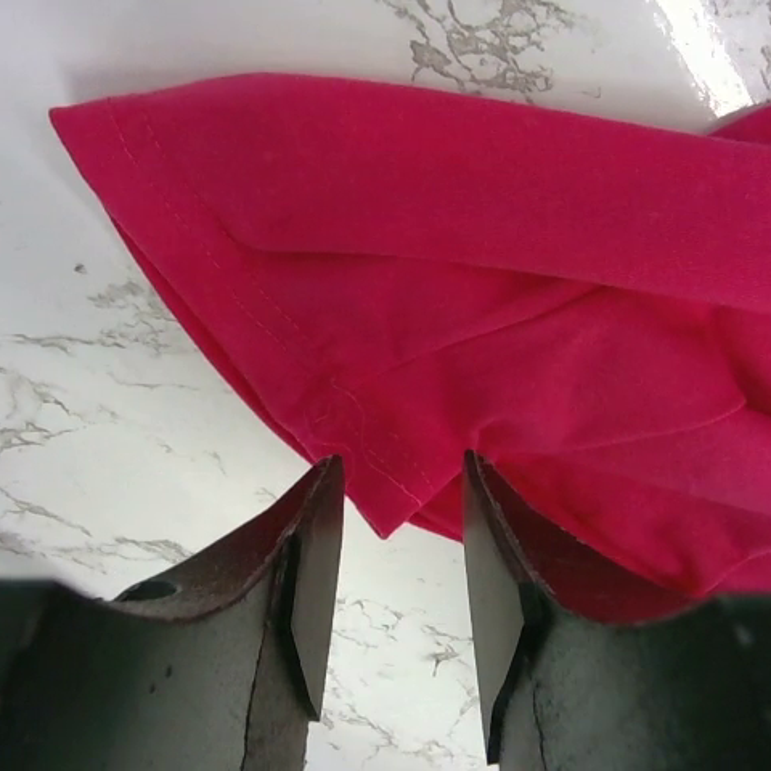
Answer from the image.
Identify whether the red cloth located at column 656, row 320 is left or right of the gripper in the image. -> right
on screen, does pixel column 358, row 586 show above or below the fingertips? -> below
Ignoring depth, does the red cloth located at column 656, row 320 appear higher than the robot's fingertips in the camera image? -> yes
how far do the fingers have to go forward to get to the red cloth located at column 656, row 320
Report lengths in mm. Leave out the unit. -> 32
